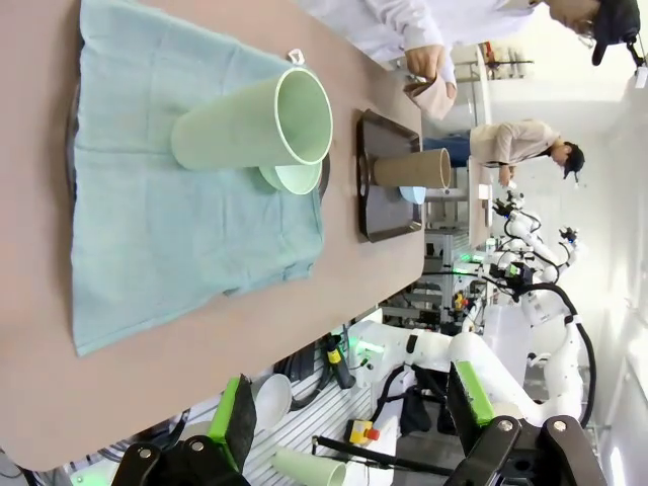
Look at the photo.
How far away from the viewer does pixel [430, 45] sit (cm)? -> 68.0 cm
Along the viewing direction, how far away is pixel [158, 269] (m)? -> 0.358 m
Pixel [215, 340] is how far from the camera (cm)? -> 44.5 cm
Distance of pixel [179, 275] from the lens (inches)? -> 14.8 in
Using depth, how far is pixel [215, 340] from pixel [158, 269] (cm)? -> 13.4 cm
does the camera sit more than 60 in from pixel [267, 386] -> No
